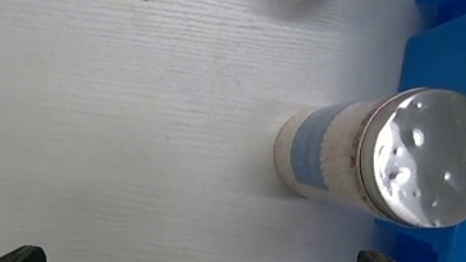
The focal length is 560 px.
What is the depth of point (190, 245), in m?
0.363
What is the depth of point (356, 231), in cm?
38.0
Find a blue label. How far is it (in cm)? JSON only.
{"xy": [310, 133], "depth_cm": 30.1}
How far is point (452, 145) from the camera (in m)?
0.223
